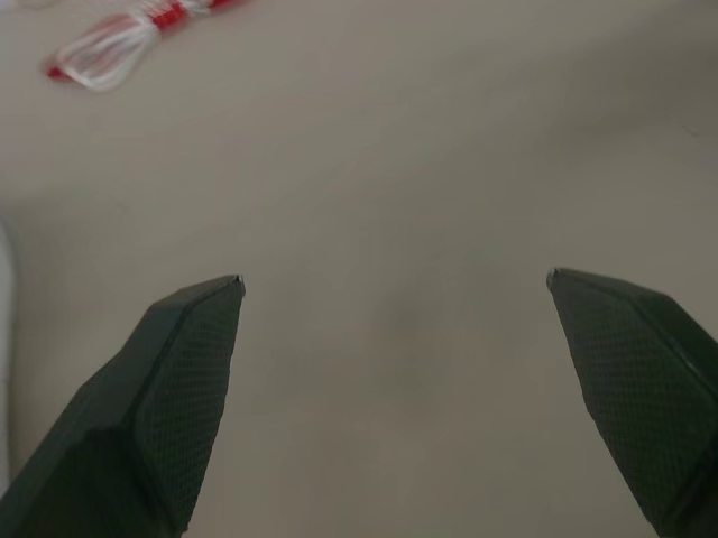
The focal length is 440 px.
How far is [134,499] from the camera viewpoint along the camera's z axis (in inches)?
2.32

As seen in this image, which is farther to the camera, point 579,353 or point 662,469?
point 579,353

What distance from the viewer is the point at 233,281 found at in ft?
0.305

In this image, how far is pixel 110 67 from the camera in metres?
0.278

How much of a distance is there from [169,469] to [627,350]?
7.5cm

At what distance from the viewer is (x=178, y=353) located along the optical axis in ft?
0.218

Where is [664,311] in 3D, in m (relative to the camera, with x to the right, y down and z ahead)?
(0.049, 0.007, 0.069)

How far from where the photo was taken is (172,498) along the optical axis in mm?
63

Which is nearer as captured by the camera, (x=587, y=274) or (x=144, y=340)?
(x=144, y=340)

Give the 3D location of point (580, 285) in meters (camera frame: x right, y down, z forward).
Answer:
(0.044, 0.004, 0.087)

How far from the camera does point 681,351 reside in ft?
0.203

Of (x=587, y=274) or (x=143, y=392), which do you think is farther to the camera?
(x=587, y=274)

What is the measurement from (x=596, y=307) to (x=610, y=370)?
1.2 centimetres

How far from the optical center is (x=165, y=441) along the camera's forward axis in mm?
62

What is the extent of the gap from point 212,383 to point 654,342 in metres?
0.073

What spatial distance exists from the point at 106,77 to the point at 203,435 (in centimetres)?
28.5

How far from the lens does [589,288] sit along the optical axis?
0.275ft

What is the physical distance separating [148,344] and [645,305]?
79 mm

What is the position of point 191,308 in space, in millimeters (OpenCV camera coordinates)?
(-28, 7, 73)

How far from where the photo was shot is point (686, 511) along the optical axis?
6.1cm
